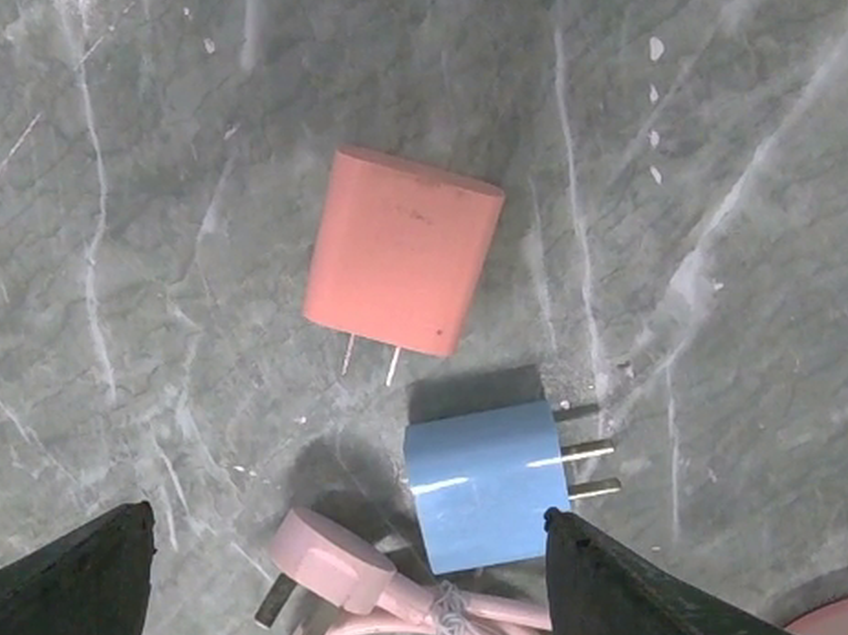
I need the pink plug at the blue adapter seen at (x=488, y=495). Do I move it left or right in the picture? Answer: right
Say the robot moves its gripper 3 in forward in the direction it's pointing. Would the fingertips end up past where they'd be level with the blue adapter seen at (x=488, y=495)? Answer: yep
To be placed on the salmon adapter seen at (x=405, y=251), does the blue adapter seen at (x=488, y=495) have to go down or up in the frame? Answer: up
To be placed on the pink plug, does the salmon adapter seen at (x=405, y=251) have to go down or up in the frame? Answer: down
